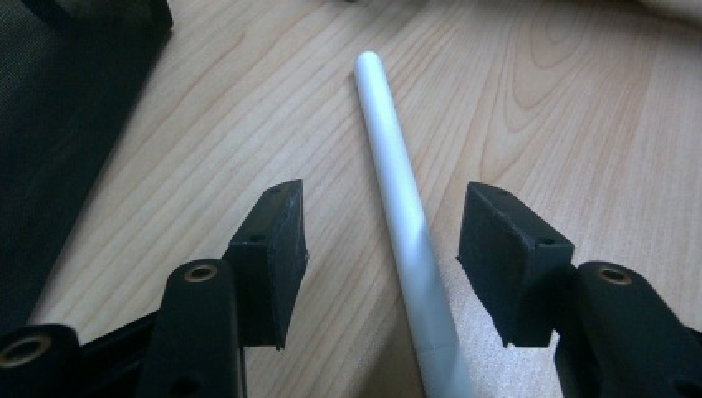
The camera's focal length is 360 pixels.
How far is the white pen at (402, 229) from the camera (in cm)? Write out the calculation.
Physical size ≈ 1.2 cm
Edges: (389, 233), (426, 222)
Size in the image = sqrt((426 - 389)^2 + (233 - 222)^2) = 39 px
Distance from the camera = focal length * physical size / size in the image = 360 * 1.2 / 39 = 11.1 cm
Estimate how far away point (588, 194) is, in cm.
13.6
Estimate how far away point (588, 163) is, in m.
0.143
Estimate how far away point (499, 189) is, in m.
0.095
